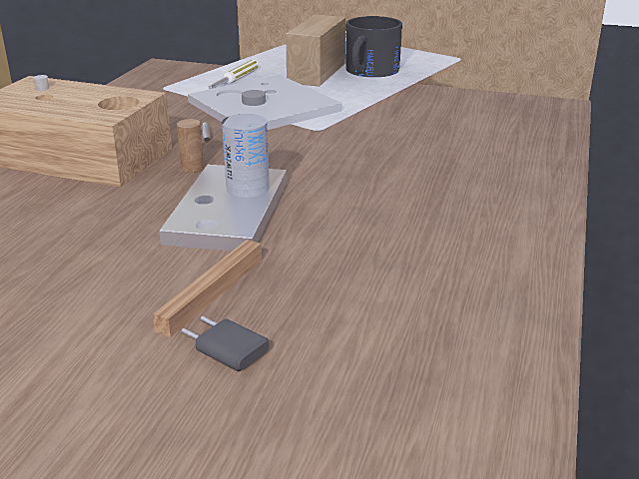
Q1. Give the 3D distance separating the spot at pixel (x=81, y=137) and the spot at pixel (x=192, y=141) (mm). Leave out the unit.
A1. 109

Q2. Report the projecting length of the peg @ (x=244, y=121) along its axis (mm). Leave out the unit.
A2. 68

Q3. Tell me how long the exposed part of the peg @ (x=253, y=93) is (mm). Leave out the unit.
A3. 11

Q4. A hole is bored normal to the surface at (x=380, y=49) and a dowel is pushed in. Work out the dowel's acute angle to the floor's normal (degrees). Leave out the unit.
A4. 89

